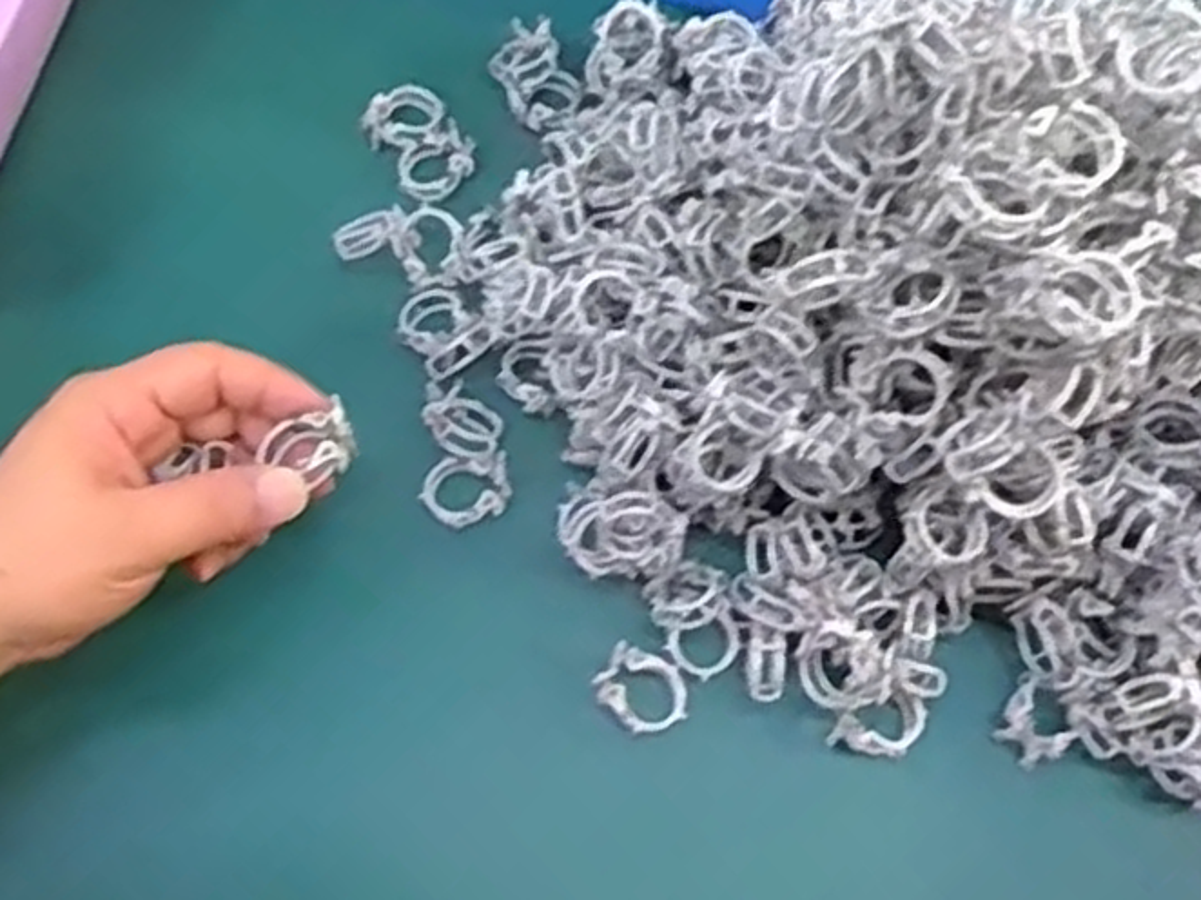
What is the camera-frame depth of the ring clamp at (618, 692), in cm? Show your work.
Edges: (607, 663), (686, 717)
True size parallel to the image plane: about 3.3 cm
Apparent size = sqrt((686 - 607)^2 + (717 - 663)^2) = 96 px
Focal length: about 1200 px
Depth = focal length * true size / apparent size = 1200 * 3.3 / 96 = 41.2 cm
